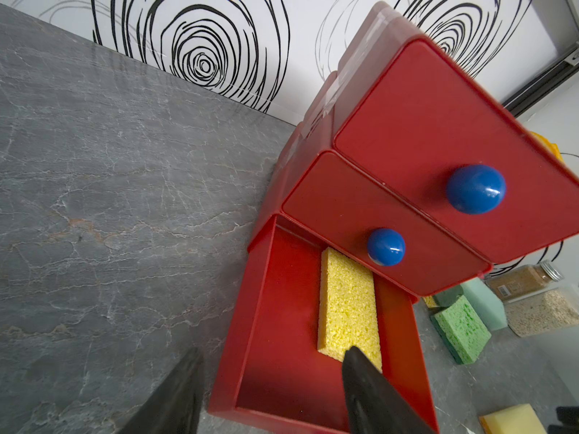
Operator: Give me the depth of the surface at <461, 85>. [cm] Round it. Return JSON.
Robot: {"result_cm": 14}
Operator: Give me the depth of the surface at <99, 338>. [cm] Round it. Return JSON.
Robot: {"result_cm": 16}
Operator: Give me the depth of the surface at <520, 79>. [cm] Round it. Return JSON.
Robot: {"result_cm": 67}
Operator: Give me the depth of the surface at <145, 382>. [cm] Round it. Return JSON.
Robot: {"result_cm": 17}
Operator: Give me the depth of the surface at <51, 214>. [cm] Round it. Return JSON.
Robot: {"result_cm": 19}
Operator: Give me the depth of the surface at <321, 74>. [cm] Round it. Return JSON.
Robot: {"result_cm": 52}
